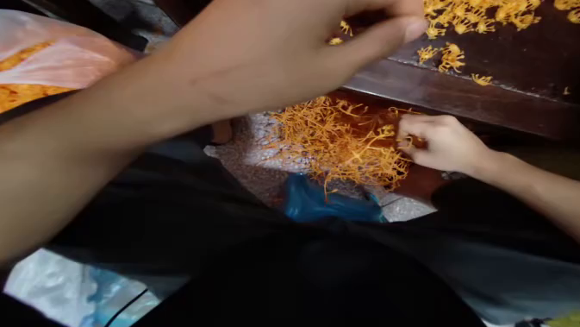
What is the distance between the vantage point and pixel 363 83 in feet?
1.192

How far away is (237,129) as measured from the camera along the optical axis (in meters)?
0.690

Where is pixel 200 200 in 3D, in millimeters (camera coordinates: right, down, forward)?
(-94, 49, 306)

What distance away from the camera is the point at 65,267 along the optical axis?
16.45 inches

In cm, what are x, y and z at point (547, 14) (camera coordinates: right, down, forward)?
(40.3, -30.5, 35.1)

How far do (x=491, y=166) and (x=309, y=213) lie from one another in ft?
1.126

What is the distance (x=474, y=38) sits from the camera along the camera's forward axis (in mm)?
352

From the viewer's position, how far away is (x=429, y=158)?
0.324 m

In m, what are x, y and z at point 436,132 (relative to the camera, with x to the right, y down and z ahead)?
(0.170, -0.047, 0.297)

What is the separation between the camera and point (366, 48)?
0.112m

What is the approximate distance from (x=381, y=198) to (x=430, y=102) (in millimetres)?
433

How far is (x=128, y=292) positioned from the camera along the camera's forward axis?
46.0cm

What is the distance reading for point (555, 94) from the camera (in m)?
0.373

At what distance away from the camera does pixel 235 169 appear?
2.343ft

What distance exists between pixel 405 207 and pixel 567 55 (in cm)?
54.7

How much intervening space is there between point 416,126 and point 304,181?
37.5 centimetres
